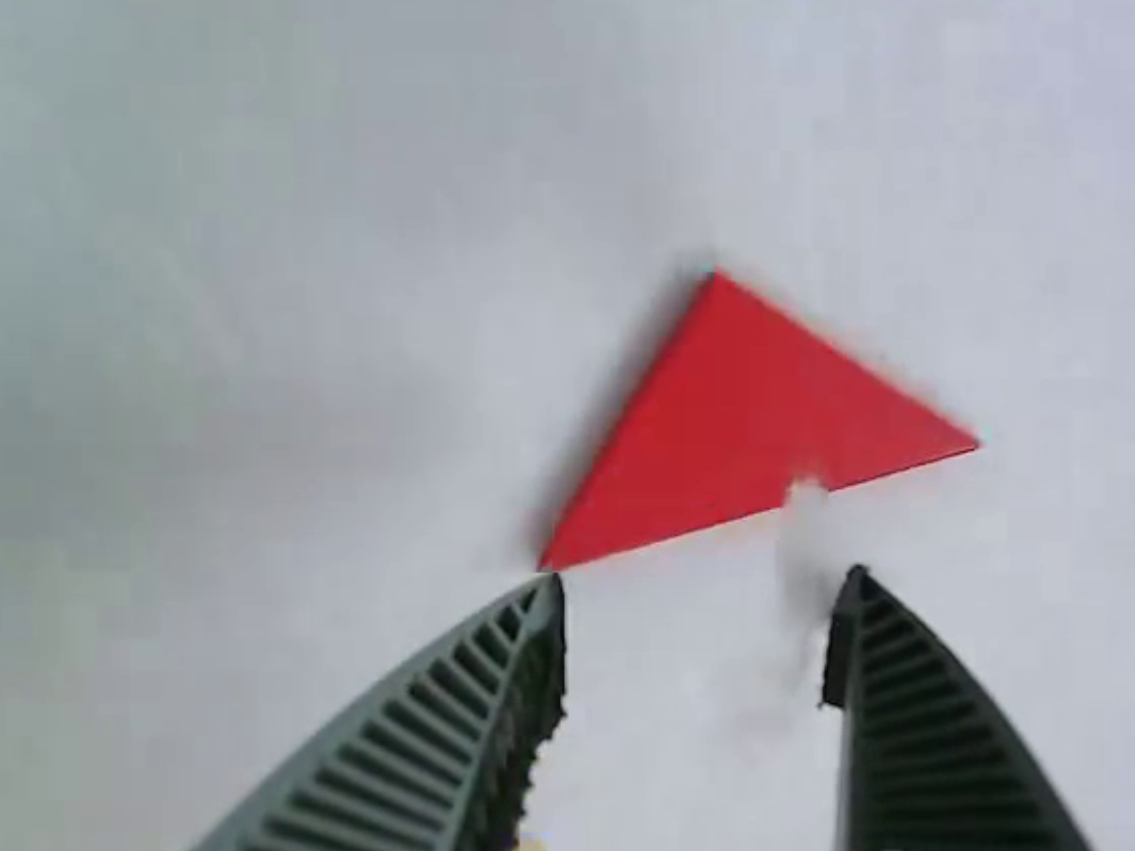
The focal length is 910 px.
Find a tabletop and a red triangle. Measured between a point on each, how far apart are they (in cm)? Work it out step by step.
Tabletop: pixel (275, 200), depth: about 17.3 cm
Red triangle: pixel (750, 433), depth: about 18.1 cm
Difference in the image plane: about 10.1 cm
Depth difference = 18.1 - 17.3 = 0.8 cm
Total distance = sqrt(difference in the image plane^2 + depth difference^2) = sqrt(10.1^2 + 0.8^2) = 10.1 cm
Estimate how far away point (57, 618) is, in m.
0.177
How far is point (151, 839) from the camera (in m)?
0.182
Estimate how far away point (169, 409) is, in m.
0.176
